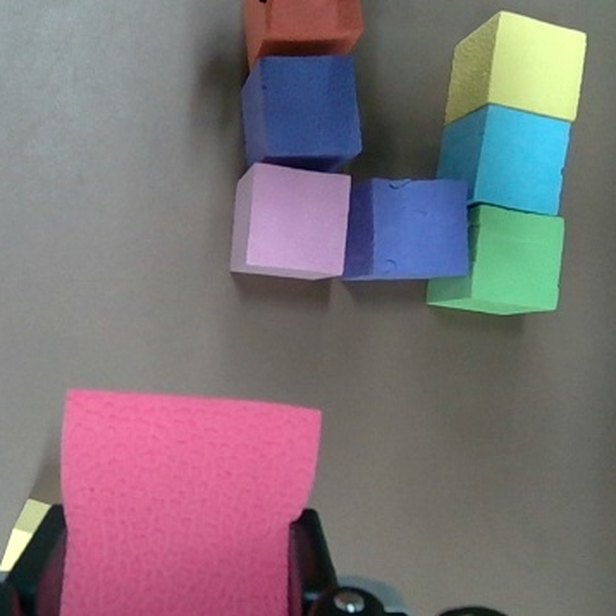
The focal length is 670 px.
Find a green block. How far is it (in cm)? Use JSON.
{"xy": [511, 279], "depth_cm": 41.5}
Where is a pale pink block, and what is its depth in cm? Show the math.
Position in the image: (289, 210)
Edges: (286, 275), (295, 169)
Apparent size = sqrt((295 - 286)^2 + (275 - 169)^2) = 106 px
Actual size: about 6.2 cm
Distance = focal length * actual size / apparent size = 670 * 6.2 / 106 = 39.2 cm
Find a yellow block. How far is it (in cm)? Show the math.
Position in the image: (518, 62)
Edges: (453, 65), (580, 81)
Apparent size = sqrt((580 - 453)^2 + (81 - 65)^2) = 128 px
Actual size: about 8.1 cm
Distance = focal length * actual size / apparent size = 670 * 8.1 / 128 = 42.4 cm
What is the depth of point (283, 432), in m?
0.15
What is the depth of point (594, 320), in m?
0.49
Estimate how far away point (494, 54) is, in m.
0.41
